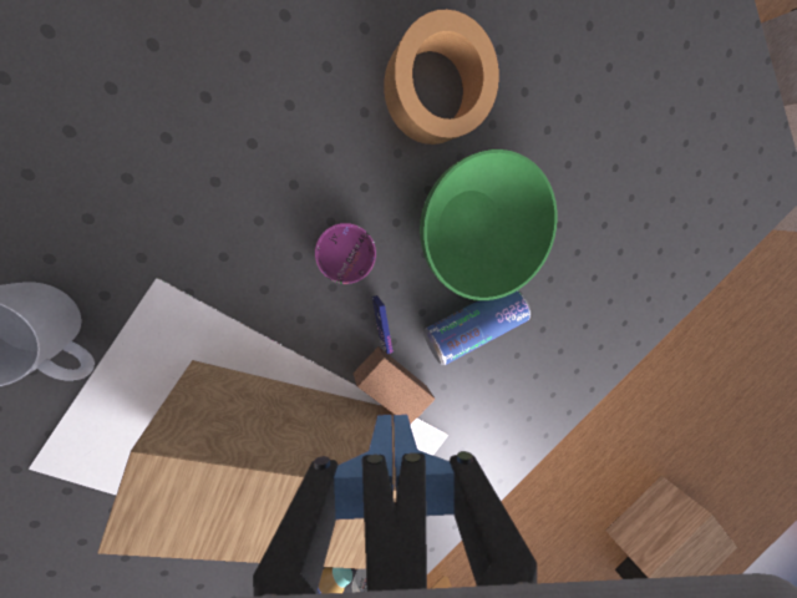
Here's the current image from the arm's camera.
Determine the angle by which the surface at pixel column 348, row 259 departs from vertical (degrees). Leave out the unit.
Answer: 90
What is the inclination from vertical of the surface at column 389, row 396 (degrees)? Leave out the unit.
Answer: 90
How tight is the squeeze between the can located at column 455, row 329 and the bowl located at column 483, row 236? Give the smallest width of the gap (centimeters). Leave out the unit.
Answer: 1.4
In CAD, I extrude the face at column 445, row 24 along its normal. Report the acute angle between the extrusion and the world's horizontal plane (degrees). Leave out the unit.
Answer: 89
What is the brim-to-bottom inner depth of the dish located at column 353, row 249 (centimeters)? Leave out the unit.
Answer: 2.0
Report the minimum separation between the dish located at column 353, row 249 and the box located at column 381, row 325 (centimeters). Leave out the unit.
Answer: 3.3
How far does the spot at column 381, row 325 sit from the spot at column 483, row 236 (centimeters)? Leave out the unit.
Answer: 17.7
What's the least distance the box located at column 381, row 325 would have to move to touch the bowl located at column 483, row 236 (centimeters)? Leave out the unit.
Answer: 6.6
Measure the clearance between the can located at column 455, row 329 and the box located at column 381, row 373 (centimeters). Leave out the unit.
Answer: 3.8
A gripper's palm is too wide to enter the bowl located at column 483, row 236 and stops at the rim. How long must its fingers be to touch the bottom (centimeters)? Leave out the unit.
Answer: 5.8
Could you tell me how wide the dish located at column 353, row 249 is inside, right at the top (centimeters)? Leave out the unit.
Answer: 6.4
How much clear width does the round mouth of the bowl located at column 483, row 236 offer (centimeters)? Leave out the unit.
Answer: 15.8
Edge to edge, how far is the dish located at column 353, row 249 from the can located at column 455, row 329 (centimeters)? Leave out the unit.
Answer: 10.6
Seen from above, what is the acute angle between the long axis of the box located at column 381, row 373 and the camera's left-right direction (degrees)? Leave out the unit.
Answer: 45
